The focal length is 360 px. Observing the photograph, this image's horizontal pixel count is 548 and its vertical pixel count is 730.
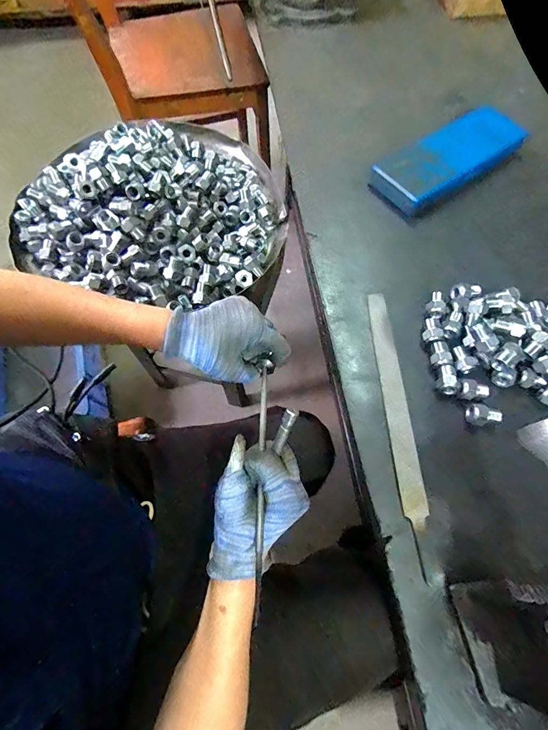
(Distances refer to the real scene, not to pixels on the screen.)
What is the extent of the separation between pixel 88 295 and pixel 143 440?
237 mm

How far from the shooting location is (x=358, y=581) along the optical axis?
0.357 meters

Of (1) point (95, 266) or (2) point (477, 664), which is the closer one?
(2) point (477, 664)

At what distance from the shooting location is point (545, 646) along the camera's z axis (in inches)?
10.95

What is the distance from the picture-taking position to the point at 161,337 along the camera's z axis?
0.342 meters

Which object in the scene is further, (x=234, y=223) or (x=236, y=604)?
(x=234, y=223)

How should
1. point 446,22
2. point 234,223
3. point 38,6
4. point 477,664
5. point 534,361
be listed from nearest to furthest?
point 477,664 < point 534,361 < point 234,223 < point 446,22 < point 38,6

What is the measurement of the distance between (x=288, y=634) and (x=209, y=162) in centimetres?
61.2

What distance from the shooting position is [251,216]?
52.7cm

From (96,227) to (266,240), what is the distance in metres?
0.229

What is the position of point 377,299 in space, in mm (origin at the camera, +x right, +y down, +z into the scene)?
(127, -81, 434)

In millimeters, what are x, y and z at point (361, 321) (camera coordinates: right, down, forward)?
(105, -52, 426)

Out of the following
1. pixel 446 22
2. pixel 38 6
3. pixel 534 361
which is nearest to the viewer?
pixel 534 361

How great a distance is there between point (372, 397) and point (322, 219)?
26.5cm

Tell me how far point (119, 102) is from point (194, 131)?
33.8cm

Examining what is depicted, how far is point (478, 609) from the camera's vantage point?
0.996 feet

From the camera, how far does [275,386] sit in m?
1.032

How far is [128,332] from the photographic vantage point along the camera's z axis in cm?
33.3

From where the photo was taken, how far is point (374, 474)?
1.188ft

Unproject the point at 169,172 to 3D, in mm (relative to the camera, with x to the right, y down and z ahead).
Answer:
(-151, -279, 512)

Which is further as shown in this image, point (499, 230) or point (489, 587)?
point (499, 230)

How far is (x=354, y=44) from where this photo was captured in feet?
2.166

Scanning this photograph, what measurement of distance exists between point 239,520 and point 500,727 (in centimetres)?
26.0
